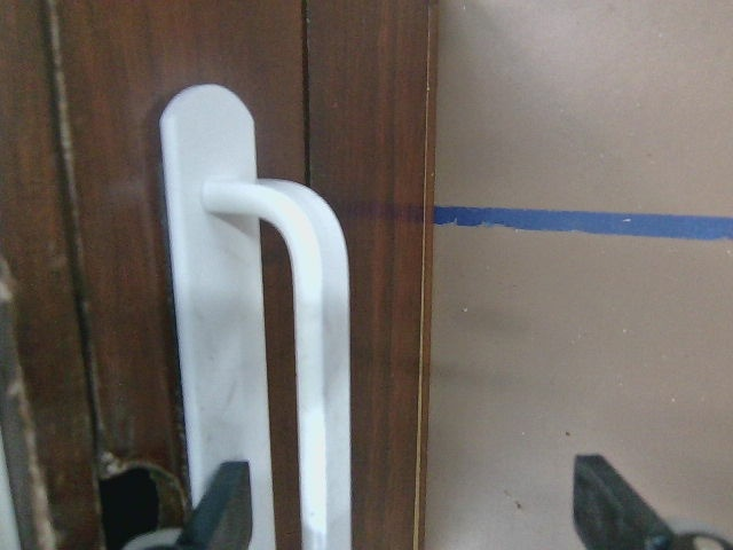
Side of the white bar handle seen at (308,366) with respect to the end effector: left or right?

For the white bar handle seen at (308,366), it's left.

